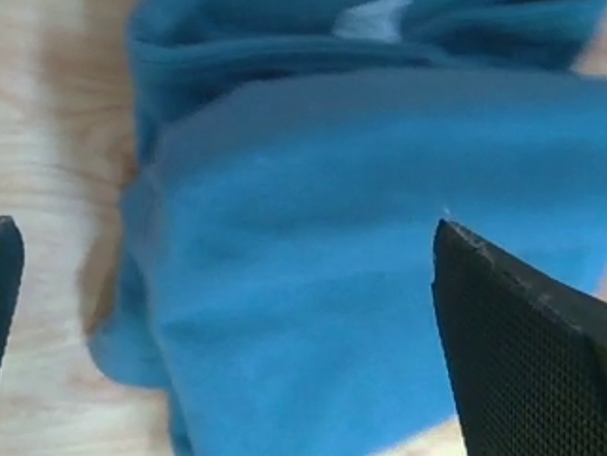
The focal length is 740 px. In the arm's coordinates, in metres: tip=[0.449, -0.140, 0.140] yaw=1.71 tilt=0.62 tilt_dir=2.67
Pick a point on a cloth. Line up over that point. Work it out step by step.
Cloth: pixel (320, 120)
Where the gripper would land: (92, 81)
Offset right in the picture: about 0.053 m
Offset up in the picture: about 0.001 m
Picture right, in the arm's axes = (cos(yaw), sin(yaw)) = (cos(1.71), sin(1.71)) = (-0.139, 0.990)
Picture up, in the arm's axes = (-sin(yaw), cos(yaw)) = (-0.990, -0.139)
Move = offset right * picture right + offset up * picture up = 0.053 * (-0.139, 0.990) + 0.001 * (-0.990, -0.139) = (-0.008, 0.052) m
Goal = tip + move = (0.449, -0.140) + (-0.008, 0.052) = (0.441, -0.088) m
Distance to move = sqrt((-0.008)^2 + 0.052^2) = 0.053 m
Already lined up (within 0.02 m)? 0.053 >= 0.02, so no
